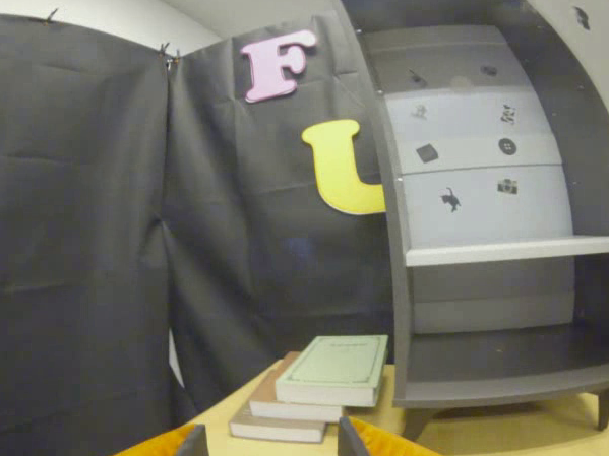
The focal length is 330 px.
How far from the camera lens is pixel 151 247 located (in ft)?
3.296

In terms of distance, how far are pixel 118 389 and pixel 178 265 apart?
0.510 metres

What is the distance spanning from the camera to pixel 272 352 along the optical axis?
97.1cm

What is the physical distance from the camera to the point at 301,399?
1.611 feet

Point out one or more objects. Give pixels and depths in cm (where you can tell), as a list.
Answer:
- table (541,455)
- cabinet (499,201): 60.5 cm

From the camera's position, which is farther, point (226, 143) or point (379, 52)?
point (226, 143)

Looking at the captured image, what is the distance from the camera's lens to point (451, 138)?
0.647 meters

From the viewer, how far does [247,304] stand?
0.996 meters

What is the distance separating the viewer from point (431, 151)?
26.18 inches

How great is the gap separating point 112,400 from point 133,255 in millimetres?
528

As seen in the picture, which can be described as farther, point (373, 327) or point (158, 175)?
point (158, 175)

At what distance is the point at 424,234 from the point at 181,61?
129.9cm

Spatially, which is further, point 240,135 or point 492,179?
point 240,135

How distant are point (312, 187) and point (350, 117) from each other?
0.274 m

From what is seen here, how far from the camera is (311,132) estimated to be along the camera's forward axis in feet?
3.121

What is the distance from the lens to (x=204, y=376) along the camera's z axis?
1028 millimetres

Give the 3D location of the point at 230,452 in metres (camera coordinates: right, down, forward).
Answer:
(-0.120, 0.434, 0.419)

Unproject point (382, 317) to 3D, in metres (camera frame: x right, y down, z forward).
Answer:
(0.214, 0.266, 0.822)
